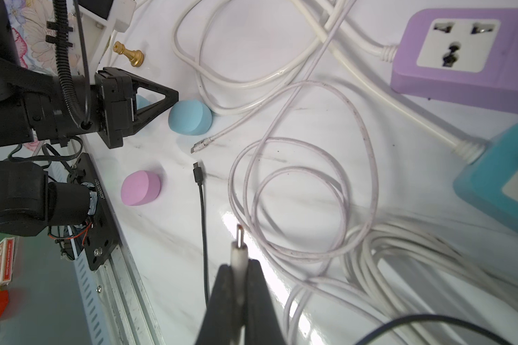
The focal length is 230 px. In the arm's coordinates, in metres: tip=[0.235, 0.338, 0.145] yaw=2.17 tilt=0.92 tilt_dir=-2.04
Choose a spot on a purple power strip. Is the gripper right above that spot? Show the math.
Purple power strip: at (492, 88)
Spot straight below the gripper: (306, 255)
Error right in the picture ≈ 0.122 m
Error up in the picture ≈ 0.095 m
Picture right, in the arm's axes = (cos(yaw), sin(yaw)) = (cos(2.17), sin(2.17)) = (-0.564, 0.826)
Picture up, in the arm's axes = (-sin(yaw), cos(yaw)) = (-0.826, -0.564)
Move = error right × picture right + error up × picture up = 0.122 × (-0.564, 0.826) + 0.095 × (-0.826, -0.564) = (-0.147, 0.047) m
New position = tip + move = (0.235, 0.338) + (-0.147, 0.047) = (0.088, 0.385) m
Distance to move = √((-0.147)² + 0.047²) = 0.154 m
Lined up (within 0.02 m)? 0.154 ≥ 0.02, so no
